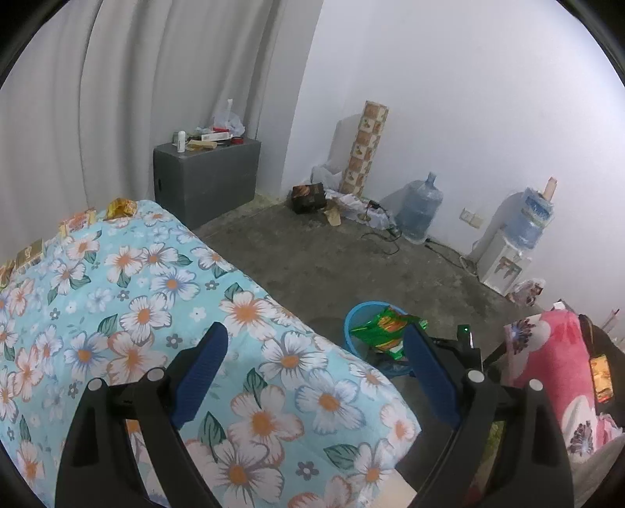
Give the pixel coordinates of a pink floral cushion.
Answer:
(554, 375)

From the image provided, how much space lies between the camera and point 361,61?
4.186ft

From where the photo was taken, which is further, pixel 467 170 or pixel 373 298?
pixel 467 170

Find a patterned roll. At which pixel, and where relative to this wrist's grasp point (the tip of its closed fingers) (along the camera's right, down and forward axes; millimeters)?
[365, 146], offset (357, -807, 1320)

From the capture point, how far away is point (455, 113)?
1.16m

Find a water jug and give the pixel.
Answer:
[418, 211]

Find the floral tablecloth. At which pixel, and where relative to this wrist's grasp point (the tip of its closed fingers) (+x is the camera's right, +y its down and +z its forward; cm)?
[156,281], offset (-19.7, -1.0, 12.8)

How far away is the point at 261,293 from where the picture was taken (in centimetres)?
29.4

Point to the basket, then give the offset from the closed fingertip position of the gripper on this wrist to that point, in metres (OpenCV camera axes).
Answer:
(353, 318), offset (0.122, 0.130, 0.553)

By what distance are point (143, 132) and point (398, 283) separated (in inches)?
56.30

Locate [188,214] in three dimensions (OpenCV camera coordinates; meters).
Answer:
(-0.616, -0.239, 1.073)

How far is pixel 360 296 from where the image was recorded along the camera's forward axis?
1034 mm

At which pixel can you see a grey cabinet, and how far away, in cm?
(207, 181), 107.4 cm

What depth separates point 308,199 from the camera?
144.1 centimetres

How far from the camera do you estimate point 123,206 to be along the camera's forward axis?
344 mm

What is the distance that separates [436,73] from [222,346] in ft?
6.05

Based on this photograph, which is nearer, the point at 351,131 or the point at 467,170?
the point at 467,170

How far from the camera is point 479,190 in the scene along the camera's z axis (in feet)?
4.32

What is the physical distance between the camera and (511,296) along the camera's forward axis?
126.9 cm

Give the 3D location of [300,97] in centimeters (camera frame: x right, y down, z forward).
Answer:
(-7.0, -95.9, 116.1)

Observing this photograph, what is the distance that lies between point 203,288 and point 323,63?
1522mm

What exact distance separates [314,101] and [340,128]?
423 mm

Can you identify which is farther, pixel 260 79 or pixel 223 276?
pixel 260 79
